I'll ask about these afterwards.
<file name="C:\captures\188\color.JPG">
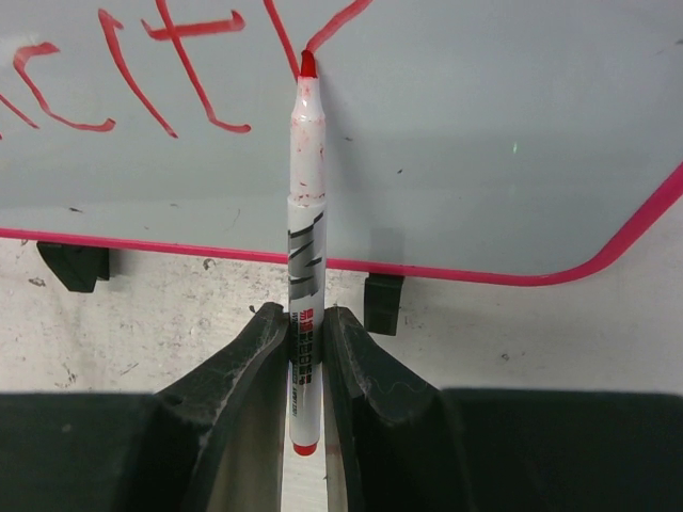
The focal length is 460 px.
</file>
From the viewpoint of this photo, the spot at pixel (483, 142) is 10.9 cm away.
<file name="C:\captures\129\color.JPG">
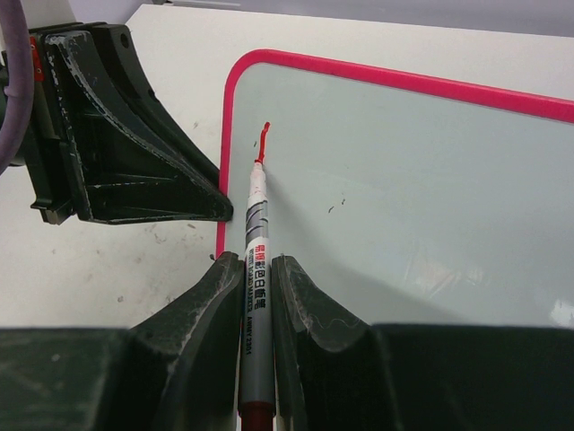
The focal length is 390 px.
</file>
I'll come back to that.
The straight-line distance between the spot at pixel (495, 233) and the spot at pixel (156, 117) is 17.4 cm.
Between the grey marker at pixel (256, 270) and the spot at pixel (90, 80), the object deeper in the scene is the spot at pixel (90, 80).
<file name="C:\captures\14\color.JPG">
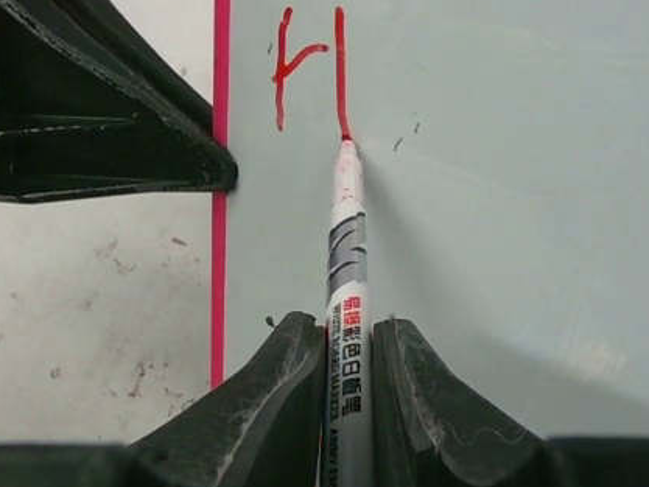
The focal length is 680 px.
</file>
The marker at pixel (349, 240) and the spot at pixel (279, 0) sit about 7.3 cm from each other.
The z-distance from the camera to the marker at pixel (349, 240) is 16.1 cm.
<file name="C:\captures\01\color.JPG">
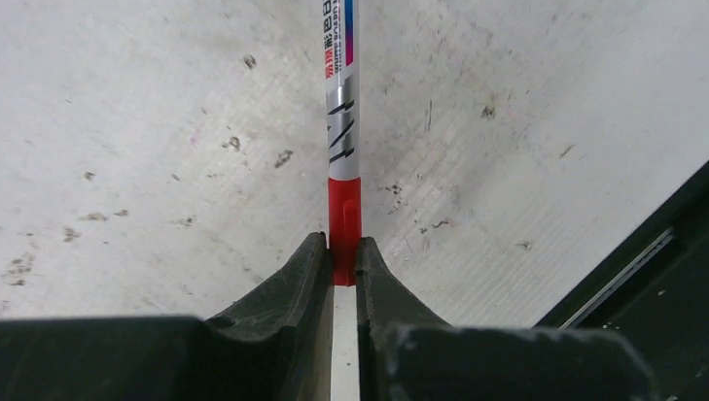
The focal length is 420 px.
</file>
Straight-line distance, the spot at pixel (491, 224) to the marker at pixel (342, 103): 11.4 cm.
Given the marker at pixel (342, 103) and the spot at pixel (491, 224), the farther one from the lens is the spot at pixel (491, 224).
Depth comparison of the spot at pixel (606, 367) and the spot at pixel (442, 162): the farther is the spot at pixel (442, 162).
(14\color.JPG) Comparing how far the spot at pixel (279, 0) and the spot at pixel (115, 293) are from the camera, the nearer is the spot at pixel (279, 0).
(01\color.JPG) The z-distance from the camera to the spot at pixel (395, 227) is 20.5 cm.
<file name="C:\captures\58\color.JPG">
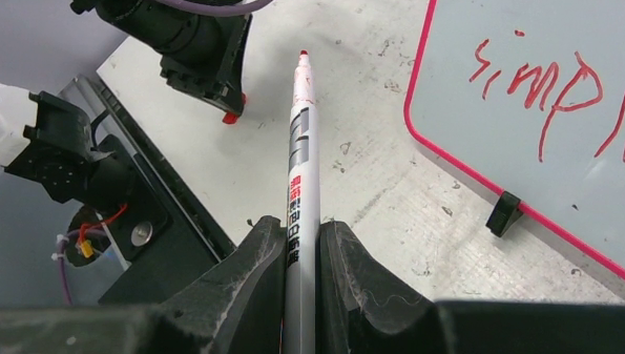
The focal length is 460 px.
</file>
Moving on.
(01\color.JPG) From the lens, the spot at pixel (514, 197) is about 20.1 cm away.
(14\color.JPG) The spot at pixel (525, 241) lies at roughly 16.3 cm from the camera.
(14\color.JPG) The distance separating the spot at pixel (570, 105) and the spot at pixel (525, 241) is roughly 3.5 cm.
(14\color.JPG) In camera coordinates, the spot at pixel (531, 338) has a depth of 16.9 cm.
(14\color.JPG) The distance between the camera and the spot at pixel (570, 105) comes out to 14.8 cm.
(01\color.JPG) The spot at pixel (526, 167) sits 19.7 cm from the camera.
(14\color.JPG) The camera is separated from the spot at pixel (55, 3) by 21.6 cm.
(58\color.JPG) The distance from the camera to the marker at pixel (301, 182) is 14.2 cm.
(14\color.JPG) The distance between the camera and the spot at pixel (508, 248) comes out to 16.6 cm.
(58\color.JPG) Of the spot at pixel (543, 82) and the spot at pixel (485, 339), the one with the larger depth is the spot at pixel (543, 82).
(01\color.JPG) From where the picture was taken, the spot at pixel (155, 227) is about 20.5 cm away.
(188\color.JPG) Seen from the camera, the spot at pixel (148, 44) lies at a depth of 10.1 cm.
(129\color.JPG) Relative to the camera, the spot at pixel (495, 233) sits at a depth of 13.9 cm.
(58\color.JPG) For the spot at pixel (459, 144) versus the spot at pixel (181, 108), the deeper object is the spot at pixel (181, 108).
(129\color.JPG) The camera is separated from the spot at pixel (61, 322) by 41.5 cm.
